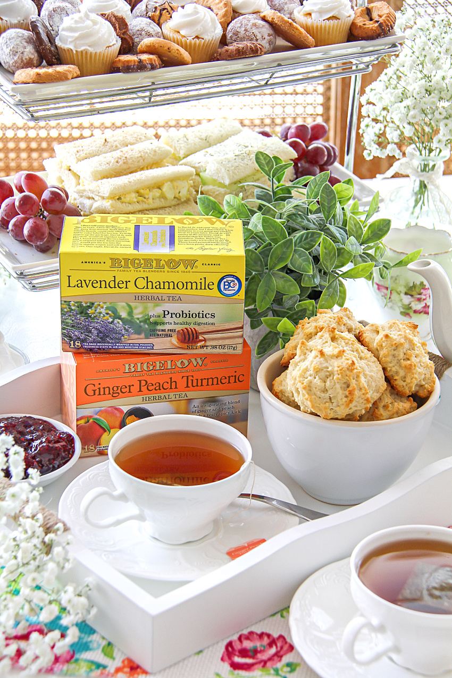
Prompt: What is the real-world size of the white saucer at pixel <162, 554> at its longest? (Unit: mm) Number only.
Response: 142

Prompt: How broad is the white bowl of scones at pixel <348, 404>? (Unit: mm) Number only.
Response: 118

Prompt: Give an estimate of the overall length of the bigelow tea box at pixel <150, 390>. (Unit: mm) Number only.
Response: 132

Prompt: Teleop here, how wide is the white teacup at pixel <167, 500> so I can set the jaws? (Unit: mm) Number only.
Response: 109

